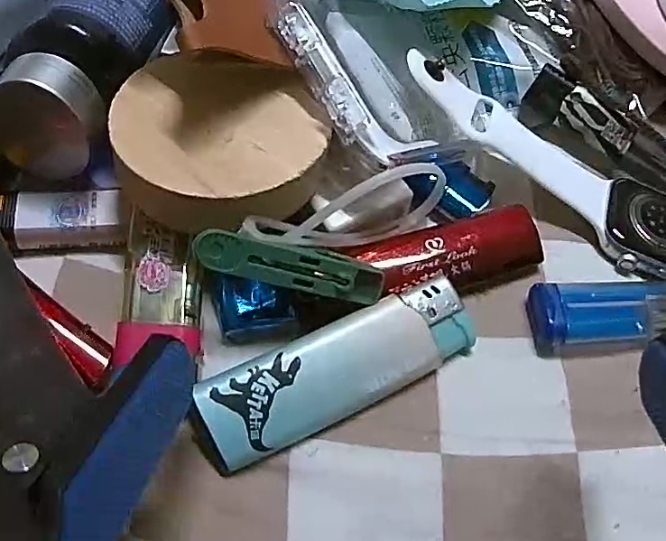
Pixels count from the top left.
Compute the depth of the red lighter at (462, 256) in camera coordinates.

163 millimeters.

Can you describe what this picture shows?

A cluttered pile of small items, including lighters, a smartwatch, a green clip and a round tan disc, lies on a checked cloth between the dark jaws of a gripper.

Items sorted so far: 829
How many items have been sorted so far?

So far, 829 items have been sorted.

Is distance camera to the round cork disc at (218, 152) smaller than 100 millimeters?

No.

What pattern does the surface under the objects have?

Beige and white checks

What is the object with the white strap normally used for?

Telling time and tracking activity

